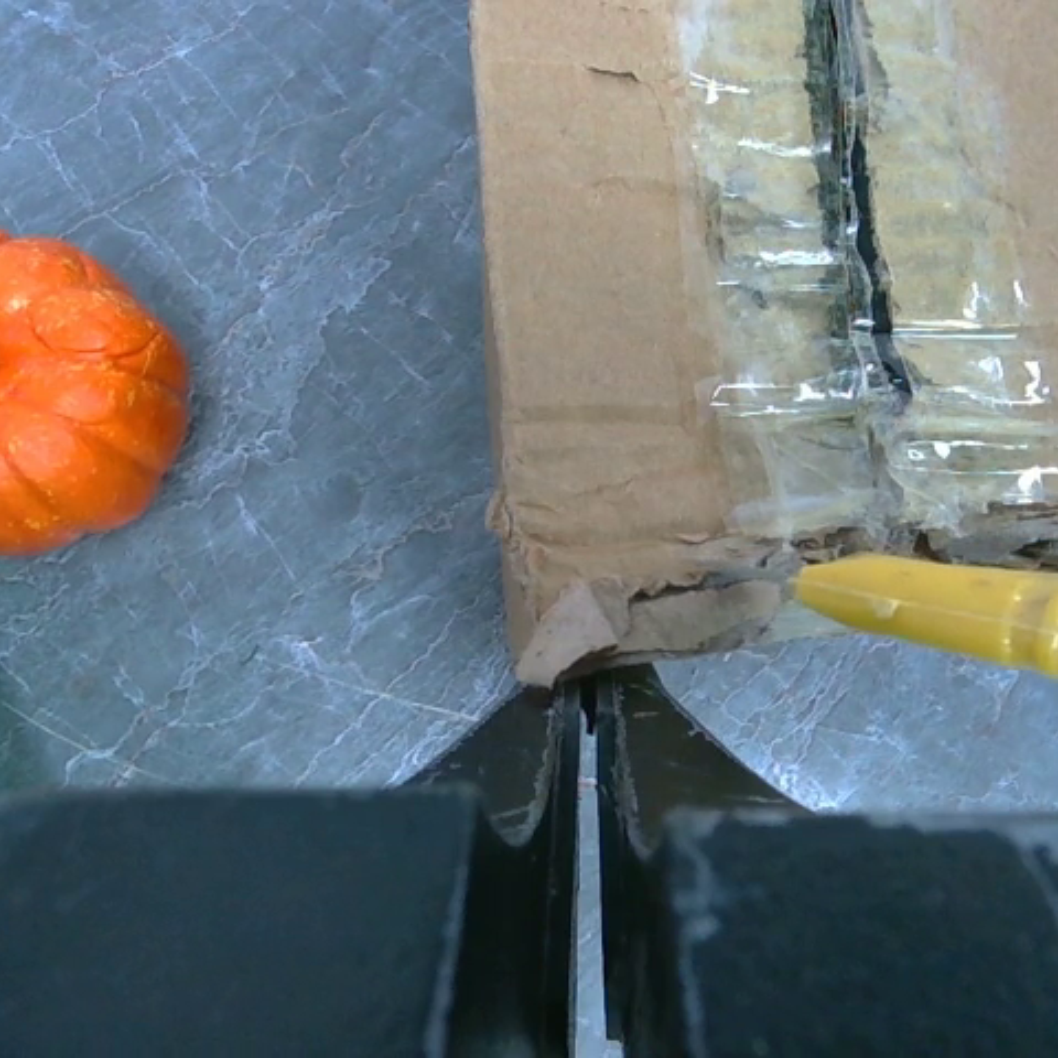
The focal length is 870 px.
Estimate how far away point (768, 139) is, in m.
0.135
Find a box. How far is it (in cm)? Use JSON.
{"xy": [862, 274], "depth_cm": 13.2}
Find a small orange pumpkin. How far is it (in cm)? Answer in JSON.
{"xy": [34, 402], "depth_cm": 18.9}
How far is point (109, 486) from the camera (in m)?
0.200
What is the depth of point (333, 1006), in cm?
3.7
